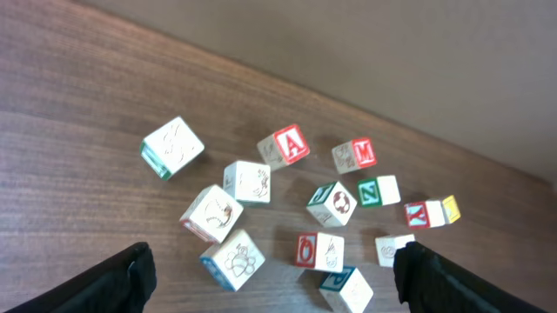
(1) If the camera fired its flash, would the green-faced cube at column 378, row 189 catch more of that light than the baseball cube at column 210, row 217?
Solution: No
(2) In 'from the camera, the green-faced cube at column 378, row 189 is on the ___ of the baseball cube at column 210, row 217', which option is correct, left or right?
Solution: Right
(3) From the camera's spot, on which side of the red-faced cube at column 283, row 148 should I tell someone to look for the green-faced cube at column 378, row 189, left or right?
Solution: Right
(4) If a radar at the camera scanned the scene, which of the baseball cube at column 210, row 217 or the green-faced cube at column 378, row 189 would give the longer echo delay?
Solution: The green-faced cube
